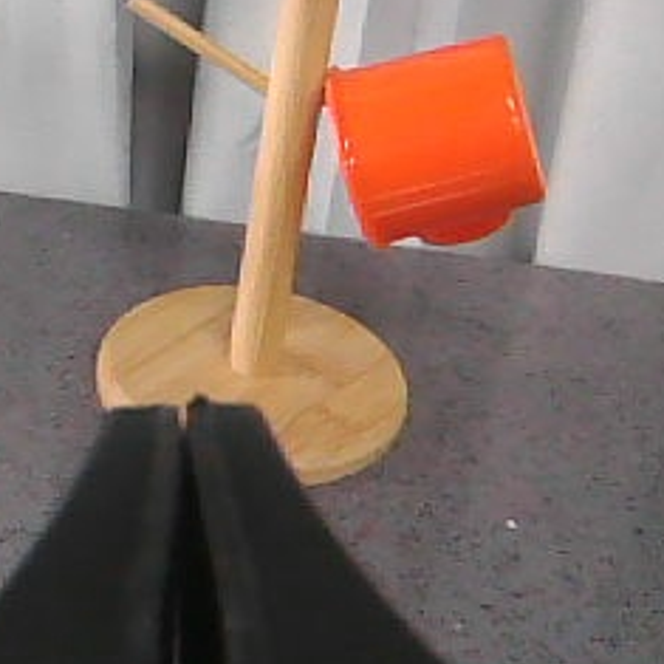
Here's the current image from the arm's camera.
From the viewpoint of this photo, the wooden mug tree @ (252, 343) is 573 millimeters away.
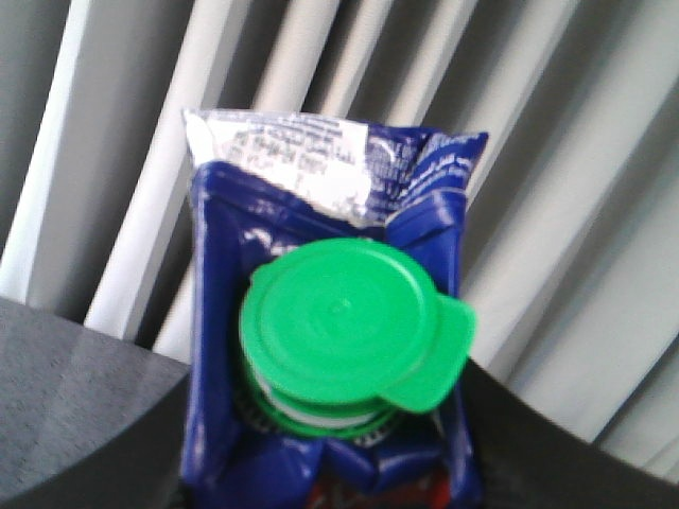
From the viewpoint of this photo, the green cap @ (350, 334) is 74 millimeters away.
